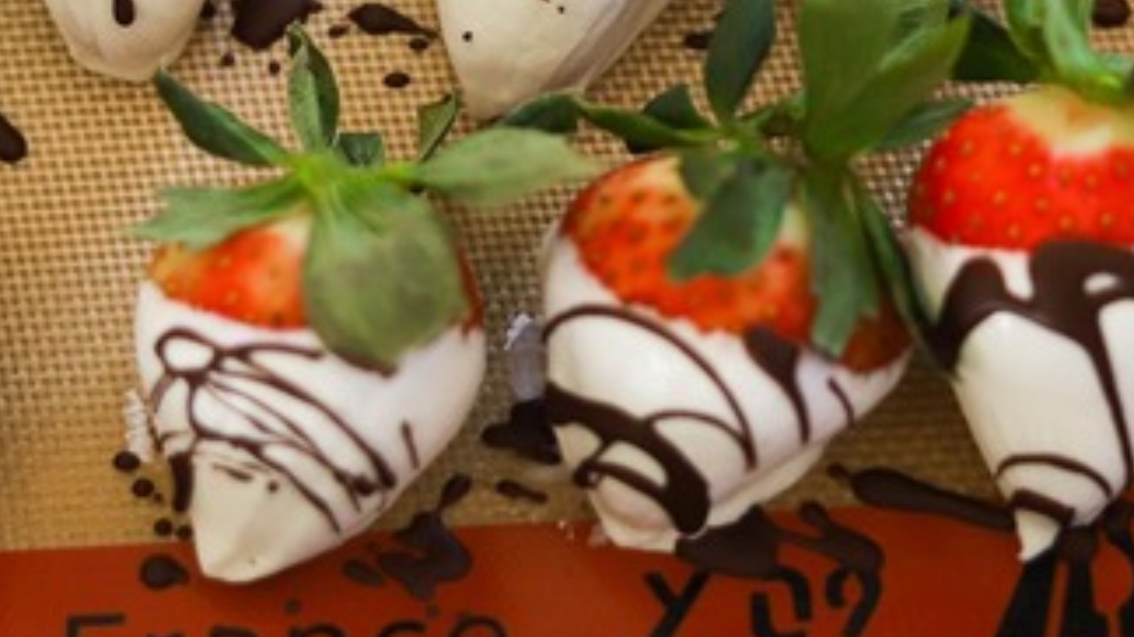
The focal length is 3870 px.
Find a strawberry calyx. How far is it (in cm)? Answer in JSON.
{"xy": [344, 211], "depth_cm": 43.4}
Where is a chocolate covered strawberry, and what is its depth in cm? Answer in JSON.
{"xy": [1090, 243], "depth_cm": 43.1}
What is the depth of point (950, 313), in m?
0.437
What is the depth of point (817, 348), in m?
0.431
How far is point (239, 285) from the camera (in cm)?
43.2
